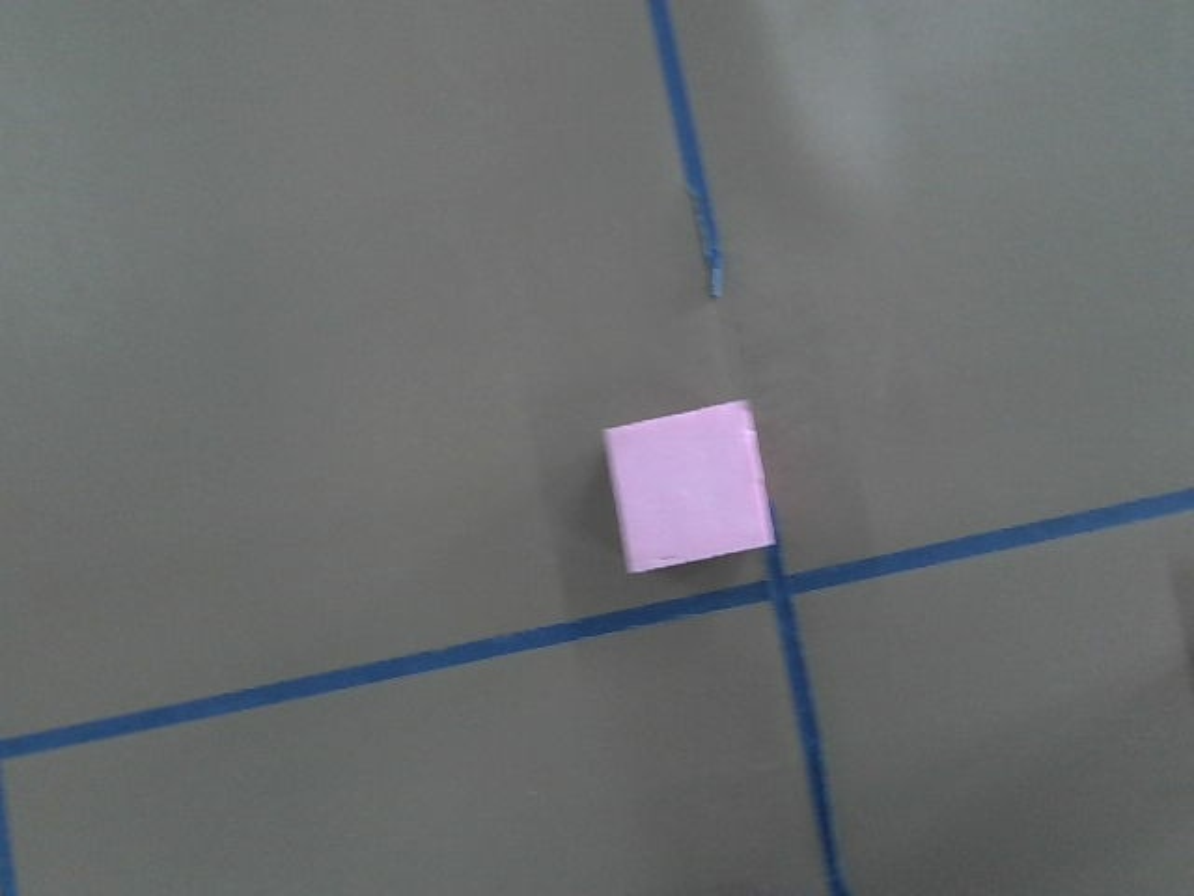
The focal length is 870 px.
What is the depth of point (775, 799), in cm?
41.1
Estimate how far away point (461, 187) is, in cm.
43.8
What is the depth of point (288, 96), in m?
0.45
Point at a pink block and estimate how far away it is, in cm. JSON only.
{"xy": [685, 471], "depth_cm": 36.4}
